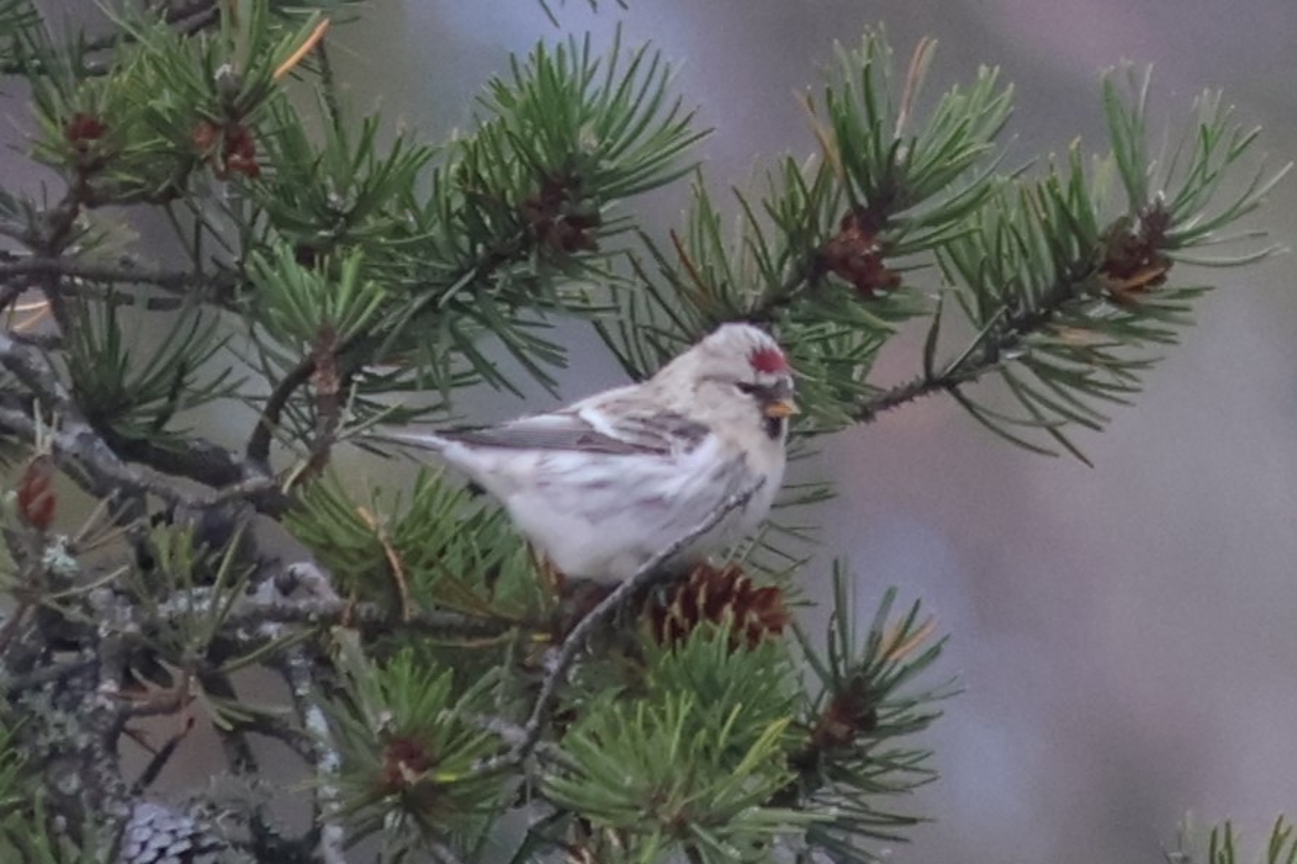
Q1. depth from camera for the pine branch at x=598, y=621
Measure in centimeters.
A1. Roughly 72.7cm from the viewpoint.

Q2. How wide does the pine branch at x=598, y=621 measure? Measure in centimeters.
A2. 0.4cm wide.

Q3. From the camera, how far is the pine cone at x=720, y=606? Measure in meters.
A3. The pine cone at x=720, y=606 sits about 0.786m away.

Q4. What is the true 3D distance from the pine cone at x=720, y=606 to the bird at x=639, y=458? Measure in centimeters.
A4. Approximately 19.2cm.

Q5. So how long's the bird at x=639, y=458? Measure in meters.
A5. Approximately 0.138m.

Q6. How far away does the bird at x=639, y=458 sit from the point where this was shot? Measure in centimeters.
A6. The depth is 97.3cm.

